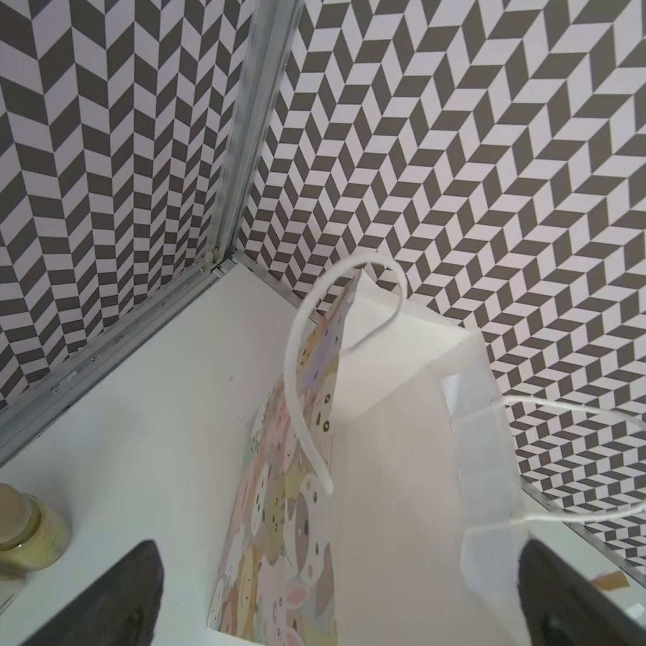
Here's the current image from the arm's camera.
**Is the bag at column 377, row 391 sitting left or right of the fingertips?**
right

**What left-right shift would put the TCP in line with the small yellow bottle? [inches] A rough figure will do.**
7 to the left

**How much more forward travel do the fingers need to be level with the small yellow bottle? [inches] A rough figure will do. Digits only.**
3

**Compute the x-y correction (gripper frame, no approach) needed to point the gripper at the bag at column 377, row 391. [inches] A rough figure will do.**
2 to the right, 5 down

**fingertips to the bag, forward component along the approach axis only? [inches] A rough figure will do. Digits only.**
10

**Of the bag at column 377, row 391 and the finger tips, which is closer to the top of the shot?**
the bag at column 377, row 391

